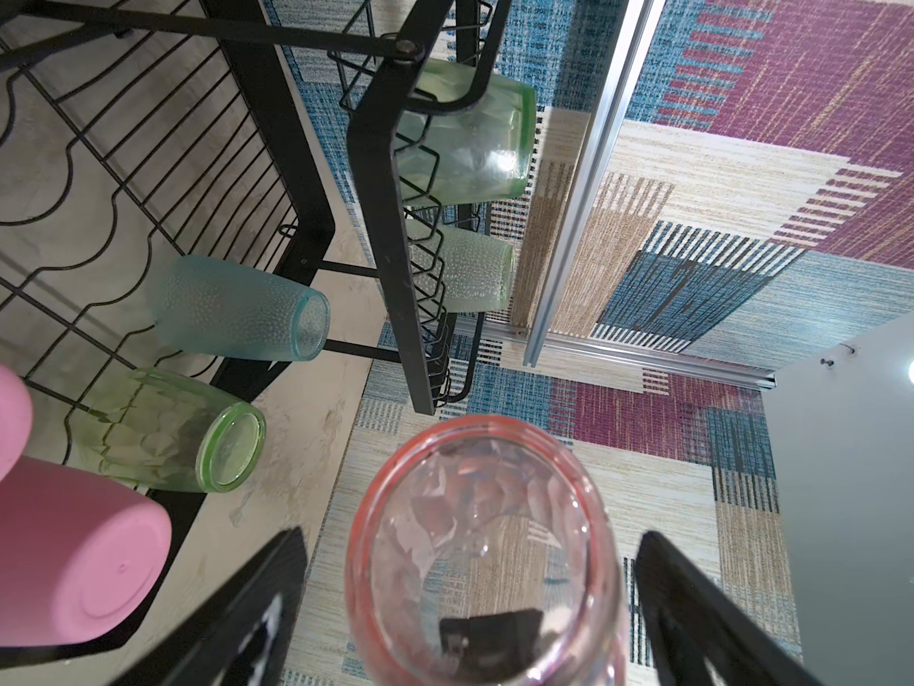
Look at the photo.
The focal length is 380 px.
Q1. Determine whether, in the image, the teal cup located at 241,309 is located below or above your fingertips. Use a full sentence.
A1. In the image, the teal cup located at 241,309 is above the fingertips.

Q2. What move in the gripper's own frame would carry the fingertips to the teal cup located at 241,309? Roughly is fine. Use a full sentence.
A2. Move the gripper 18 centimeters left, 3 centimeters down and 22 centimeters forward.

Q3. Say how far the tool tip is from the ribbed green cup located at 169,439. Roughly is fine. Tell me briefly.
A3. The gap is 27 centimeters.

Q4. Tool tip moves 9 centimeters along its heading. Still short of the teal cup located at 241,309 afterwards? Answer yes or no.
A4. yes

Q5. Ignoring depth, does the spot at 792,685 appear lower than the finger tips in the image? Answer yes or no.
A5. Yes.

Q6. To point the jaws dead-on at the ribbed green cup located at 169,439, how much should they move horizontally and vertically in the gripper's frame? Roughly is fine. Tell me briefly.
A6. Shift 20 centimeters left and 9 centimeters down.

